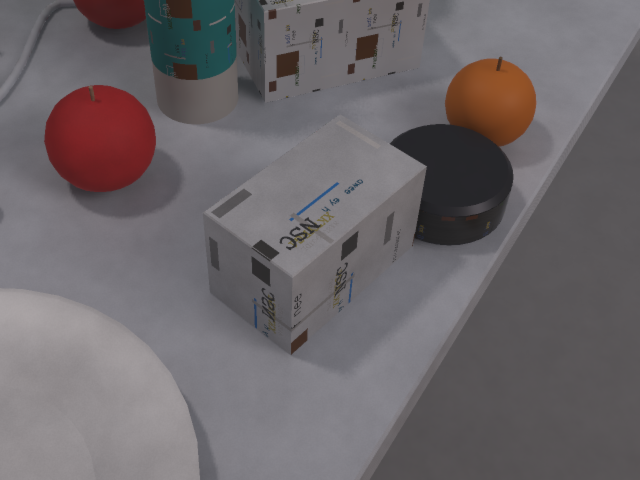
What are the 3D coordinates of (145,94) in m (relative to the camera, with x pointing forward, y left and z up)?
(0.653, 0.129, 0.108)

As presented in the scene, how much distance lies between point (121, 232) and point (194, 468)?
0.19 m

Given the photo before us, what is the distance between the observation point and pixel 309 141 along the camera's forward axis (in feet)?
1.70

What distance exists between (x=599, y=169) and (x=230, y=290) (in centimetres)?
151.5

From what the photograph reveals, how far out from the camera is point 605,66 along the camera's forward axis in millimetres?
696

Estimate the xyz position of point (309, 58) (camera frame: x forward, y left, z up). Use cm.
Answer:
(63.6, 0.8, 13.1)

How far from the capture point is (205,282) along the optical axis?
53.7cm

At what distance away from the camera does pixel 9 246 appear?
0.55m

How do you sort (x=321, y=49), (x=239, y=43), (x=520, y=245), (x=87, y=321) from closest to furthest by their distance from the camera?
(x=87, y=321), (x=321, y=49), (x=239, y=43), (x=520, y=245)

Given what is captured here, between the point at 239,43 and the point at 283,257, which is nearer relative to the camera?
the point at 283,257

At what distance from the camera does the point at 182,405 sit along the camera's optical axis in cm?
45.5

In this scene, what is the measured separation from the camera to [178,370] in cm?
49.5

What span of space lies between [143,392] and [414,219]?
19.3 centimetres

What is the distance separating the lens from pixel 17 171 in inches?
23.40

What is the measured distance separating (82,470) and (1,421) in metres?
0.06

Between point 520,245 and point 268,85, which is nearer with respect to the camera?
point 268,85

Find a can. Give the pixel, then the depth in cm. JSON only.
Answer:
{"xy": [458, 183], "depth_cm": 55.2}

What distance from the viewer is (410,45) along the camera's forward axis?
664 millimetres
